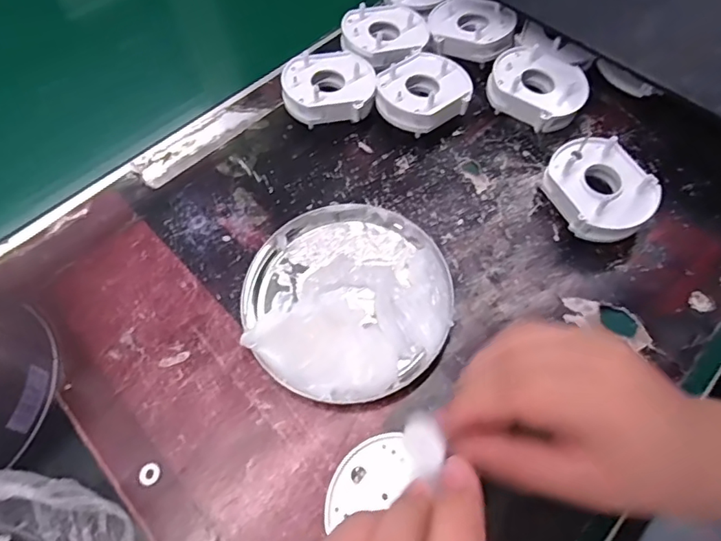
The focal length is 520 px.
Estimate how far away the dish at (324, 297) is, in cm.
32.1
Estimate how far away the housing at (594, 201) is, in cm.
34.9
